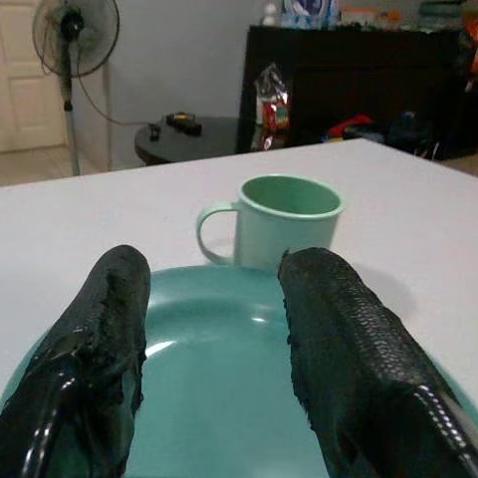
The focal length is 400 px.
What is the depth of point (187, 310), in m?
0.28
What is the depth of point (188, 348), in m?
0.27
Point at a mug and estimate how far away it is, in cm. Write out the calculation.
Location: (281, 218)
Edges: (201, 213), (334, 229)
Size in the image = √((334 - 201)² + (229 - 213)²) = 134 px
Real size ≈ 10.0 cm
Distance = focal length × real size / size in the image = 400 × 10.0 / 134 = 29.9 cm
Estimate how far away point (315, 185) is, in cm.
33.1
